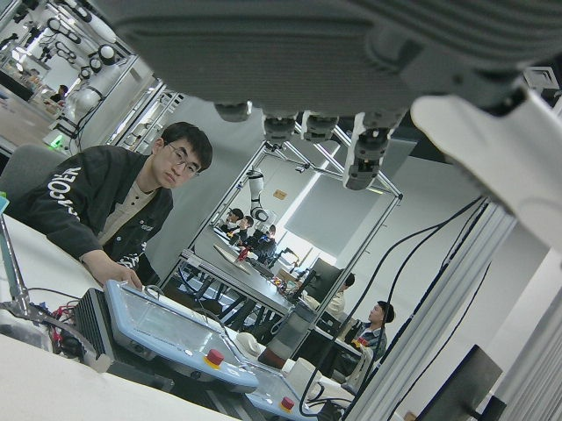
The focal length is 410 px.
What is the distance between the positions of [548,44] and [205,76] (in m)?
0.067

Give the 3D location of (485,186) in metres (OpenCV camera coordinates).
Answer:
(0.047, -0.005, 0.095)

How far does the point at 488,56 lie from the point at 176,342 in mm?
706

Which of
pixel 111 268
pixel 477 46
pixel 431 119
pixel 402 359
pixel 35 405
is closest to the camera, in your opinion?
pixel 477 46

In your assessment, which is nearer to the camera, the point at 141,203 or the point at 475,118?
the point at 475,118

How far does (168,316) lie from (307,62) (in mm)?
784

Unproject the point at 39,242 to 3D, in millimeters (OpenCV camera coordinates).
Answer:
(-593, 82, 988)

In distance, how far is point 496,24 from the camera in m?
0.067

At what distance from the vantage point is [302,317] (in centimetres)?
126.2

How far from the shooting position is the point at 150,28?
0.266 ft

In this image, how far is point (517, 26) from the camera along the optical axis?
67 mm

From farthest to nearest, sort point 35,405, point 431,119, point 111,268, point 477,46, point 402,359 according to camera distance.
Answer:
point 111,268 → point 402,359 → point 35,405 → point 431,119 → point 477,46

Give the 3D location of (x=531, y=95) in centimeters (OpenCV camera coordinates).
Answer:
(4.8, -2.2, 7.9)

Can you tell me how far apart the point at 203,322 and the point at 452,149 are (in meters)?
0.865

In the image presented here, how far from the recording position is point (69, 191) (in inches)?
47.95

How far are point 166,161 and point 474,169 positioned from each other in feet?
4.580

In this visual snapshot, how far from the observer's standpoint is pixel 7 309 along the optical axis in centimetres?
48.3

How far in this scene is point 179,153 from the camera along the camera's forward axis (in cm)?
140.6

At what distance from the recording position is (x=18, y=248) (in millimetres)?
881

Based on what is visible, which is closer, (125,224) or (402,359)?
(402,359)

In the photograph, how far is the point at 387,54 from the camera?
0.263ft

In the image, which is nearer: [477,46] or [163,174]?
[477,46]
